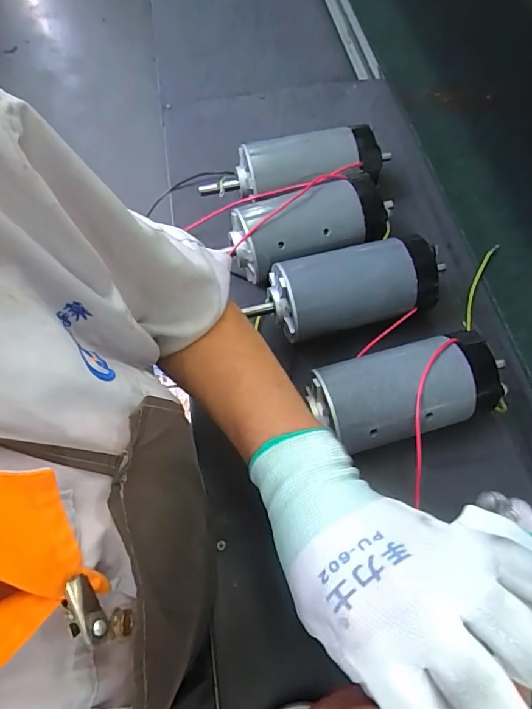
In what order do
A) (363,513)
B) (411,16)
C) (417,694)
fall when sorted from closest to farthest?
(417,694) < (363,513) < (411,16)

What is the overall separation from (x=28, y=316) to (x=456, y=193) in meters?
0.555

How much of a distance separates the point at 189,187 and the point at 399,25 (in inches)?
27.56

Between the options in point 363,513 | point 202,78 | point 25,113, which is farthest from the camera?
point 202,78

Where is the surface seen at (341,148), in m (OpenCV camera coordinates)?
(0.087, -0.233, 0.514)

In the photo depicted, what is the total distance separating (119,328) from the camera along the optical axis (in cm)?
25.6

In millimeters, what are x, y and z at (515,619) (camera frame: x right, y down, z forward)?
(95, 101, 163)

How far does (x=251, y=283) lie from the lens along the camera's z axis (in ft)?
1.727

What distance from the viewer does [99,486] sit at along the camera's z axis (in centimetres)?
20.1

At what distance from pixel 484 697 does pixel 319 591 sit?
2.83 inches

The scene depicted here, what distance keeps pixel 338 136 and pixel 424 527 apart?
456 mm

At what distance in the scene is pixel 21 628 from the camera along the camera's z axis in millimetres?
163

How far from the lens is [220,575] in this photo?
373 mm

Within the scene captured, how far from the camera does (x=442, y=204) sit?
0.565 metres

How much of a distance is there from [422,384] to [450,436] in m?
0.078

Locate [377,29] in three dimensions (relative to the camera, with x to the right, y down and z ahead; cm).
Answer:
(24.5, -70.4, 98.5)

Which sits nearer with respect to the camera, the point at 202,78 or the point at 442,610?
the point at 442,610

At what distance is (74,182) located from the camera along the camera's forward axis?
0.738ft

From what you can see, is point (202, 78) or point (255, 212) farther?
point (202, 78)

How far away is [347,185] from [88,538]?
1.386 ft

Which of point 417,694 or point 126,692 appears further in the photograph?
point 126,692

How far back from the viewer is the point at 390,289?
16.97 inches

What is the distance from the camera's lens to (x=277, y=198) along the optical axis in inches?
19.22
